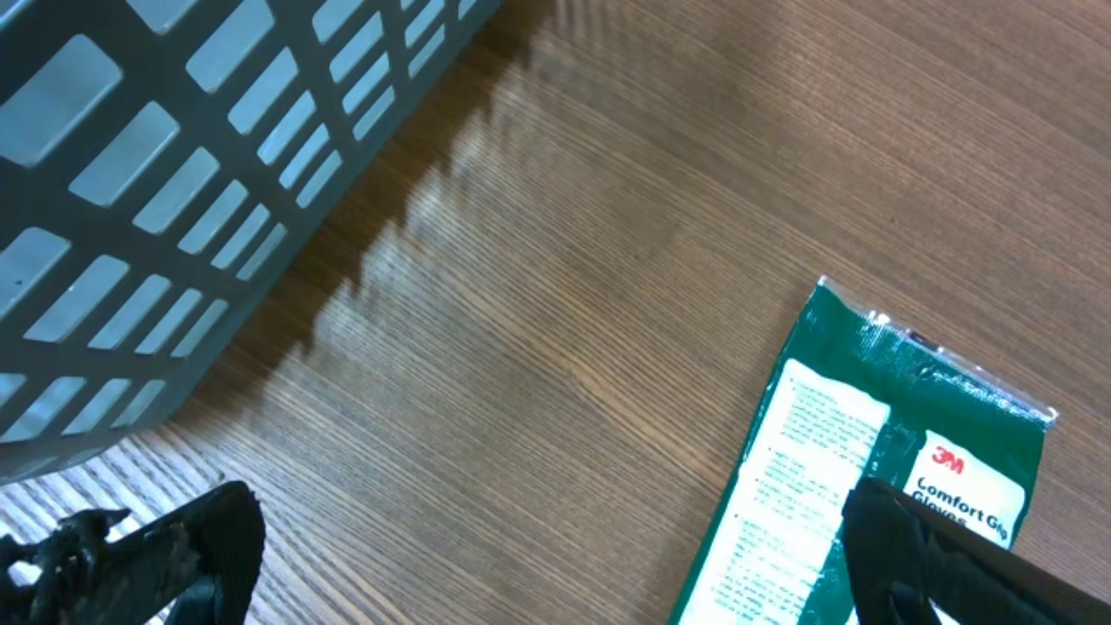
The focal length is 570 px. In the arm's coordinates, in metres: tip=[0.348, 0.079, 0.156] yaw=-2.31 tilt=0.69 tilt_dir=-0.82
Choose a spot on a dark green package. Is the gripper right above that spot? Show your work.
Dark green package: at (880, 408)
Where the gripper would land: (529, 469)
Offset right in the picture ≈ 0.166 m
Offset up in the picture ≈ 0.029 m
Picture right, in the arm's axes = (cos(yaw), sin(yaw)) = (cos(-2.31), sin(-2.31)) = (-0.674, -0.739)
Picture up, in the arm's axes = (-sin(yaw), cos(yaw)) = (0.739, -0.674)
Move = offset right · picture right + offset up · picture up = 0.166 · (-0.674, -0.739) + 0.029 · (0.739, -0.674) = (-0.090, -0.142) m
Goal = tip + move = (0.348, 0.079) + (-0.090, -0.142) = (0.258, -0.063) m
Distance to move = √((-0.090)² + (-0.142)²) = 0.168 m
Lined up (within 0.02 m)? 0.168 ≥ 0.02, so no
